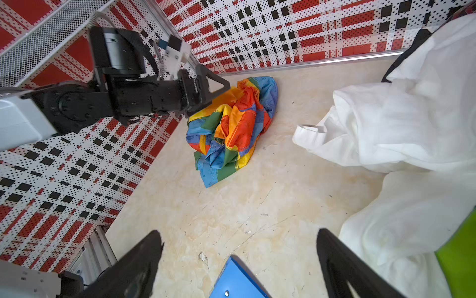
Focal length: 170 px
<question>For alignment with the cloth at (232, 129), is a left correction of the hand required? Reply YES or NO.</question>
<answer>YES</answer>
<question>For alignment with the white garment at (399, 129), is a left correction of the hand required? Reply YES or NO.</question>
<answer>NO</answer>
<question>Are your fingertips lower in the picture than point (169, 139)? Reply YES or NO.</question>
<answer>YES</answer>
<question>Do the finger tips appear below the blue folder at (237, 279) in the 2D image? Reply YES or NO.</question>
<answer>NO</answer>
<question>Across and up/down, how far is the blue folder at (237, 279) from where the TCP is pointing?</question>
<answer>0.4 centimeters to the left, 24.8 centimeters down</answer>
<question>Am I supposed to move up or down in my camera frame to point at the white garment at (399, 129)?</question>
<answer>up</answer>
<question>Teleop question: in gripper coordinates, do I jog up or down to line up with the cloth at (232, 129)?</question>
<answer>down</answer>
